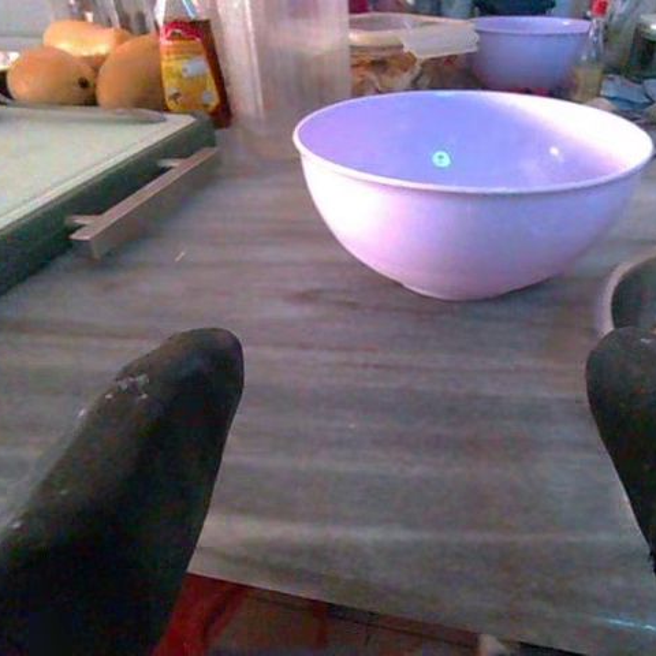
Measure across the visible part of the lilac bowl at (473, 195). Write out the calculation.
Actual size ~ 11.5 cm
Edges: (310, 195), (630, 195)
Size in the image = 630 - 310 = 320 px
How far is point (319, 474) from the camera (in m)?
0.156
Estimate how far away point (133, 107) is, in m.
0.444
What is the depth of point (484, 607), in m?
0.129
